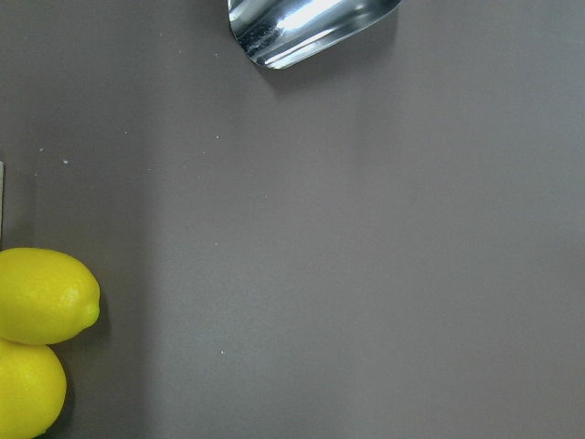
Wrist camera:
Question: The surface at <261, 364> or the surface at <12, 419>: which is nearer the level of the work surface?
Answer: The surface at <261, 364>

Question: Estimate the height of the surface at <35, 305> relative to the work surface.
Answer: 0.055 m

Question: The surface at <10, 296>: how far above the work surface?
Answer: 0.054 m

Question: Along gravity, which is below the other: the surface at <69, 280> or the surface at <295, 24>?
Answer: The surface at <295, 24>

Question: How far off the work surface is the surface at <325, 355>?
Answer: 0.000 m

